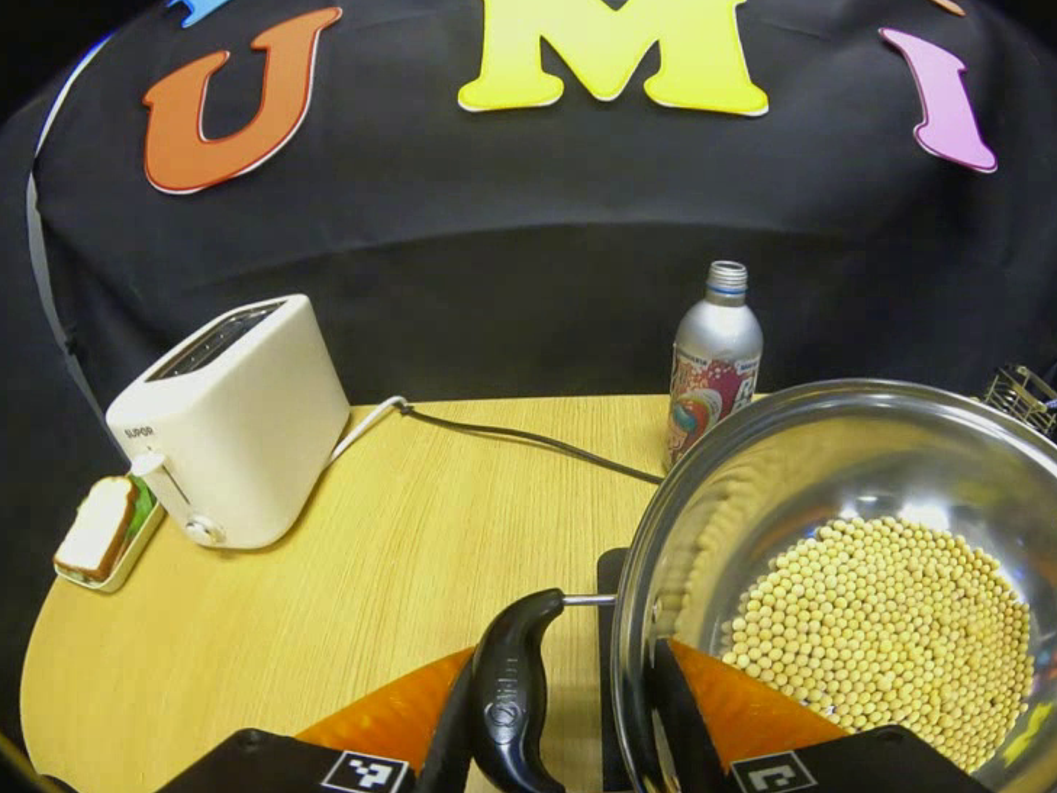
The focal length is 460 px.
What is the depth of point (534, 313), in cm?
55.1
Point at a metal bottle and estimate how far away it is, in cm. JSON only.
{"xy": [715, 361], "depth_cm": 27.8}
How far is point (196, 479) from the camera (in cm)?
23.0
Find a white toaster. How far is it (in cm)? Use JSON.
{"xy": [231, 418], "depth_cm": 23.7}
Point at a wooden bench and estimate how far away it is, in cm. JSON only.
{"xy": [354, 579], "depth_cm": 27.8}
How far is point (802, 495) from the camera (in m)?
0.203
